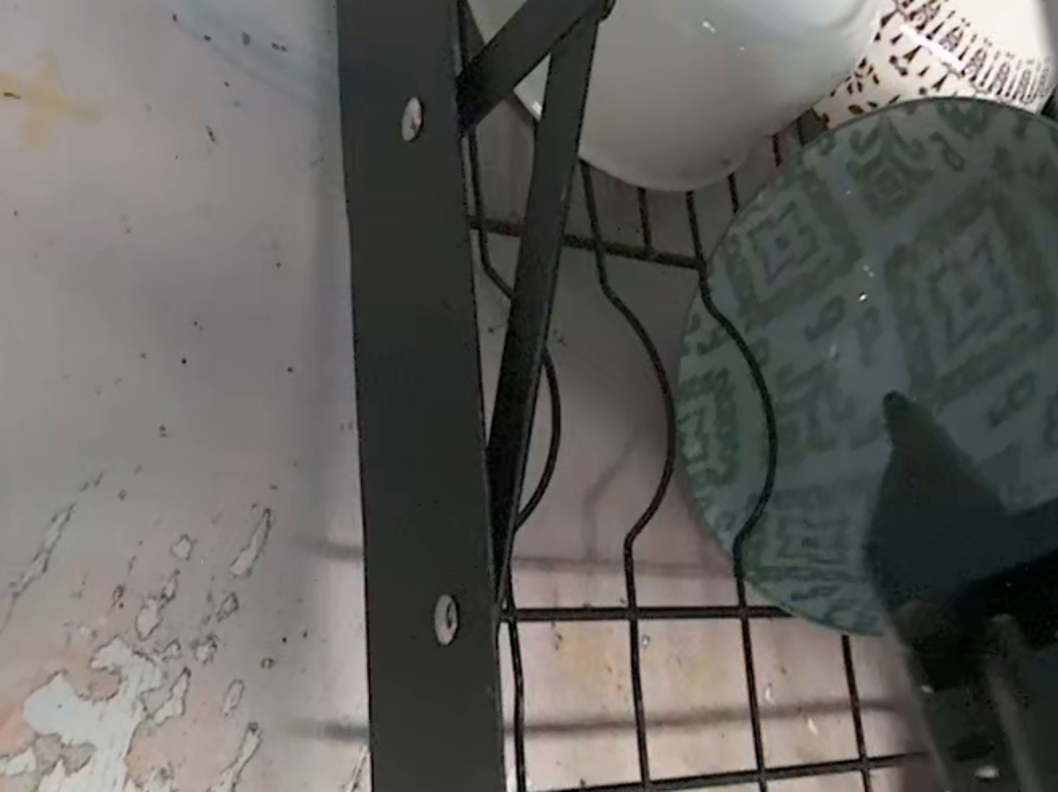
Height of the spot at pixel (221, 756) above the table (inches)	0.0
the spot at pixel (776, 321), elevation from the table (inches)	1.0
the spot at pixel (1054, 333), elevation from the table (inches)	3.3
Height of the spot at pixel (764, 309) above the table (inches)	1.0
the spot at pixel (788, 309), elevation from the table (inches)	1.1
